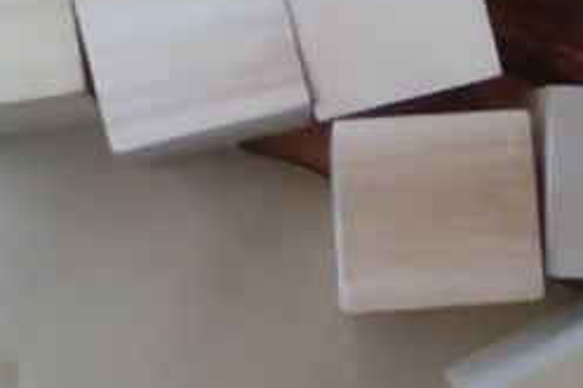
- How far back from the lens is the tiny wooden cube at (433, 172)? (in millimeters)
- 320 mm
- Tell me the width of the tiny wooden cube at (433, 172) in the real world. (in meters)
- 0.061 m
